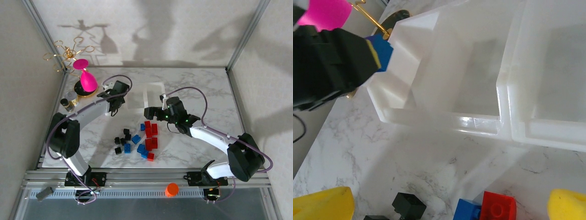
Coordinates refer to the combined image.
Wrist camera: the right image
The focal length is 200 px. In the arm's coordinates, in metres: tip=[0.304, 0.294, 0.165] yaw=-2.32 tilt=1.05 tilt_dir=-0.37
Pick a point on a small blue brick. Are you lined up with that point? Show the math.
Small blue brick: pixel (464, 217)
Spot straight below the gripper: (529, 216)
Error right in the image ≈ -0.058 m
Error up in the image ≈ -0.001 m
Image right, in the arm's axes = (cos(yaw), sin(yaw)) = (cos(-2.32), sin(-2.32)) = (-0.681, -0.732)
Image up, in the arm's axes = (-sin(yaw), cos(yaw)) = (0.732, -0.681)
Move = error right × image right + error up × image up = -0.058 × (-0.681, -0.732) + (-0.001) × (0.732, -0.681) = (0.039, 0.043) m
Target = tip + move = (0.304, 0.294) + (0.039, 0.043) = (0.343, 0.337) m
Distance to move = √(0.039² + 0.043²) = 0.058 m
Lined up (within 0.02 m)? 0.058 ≥ 0.02, so no
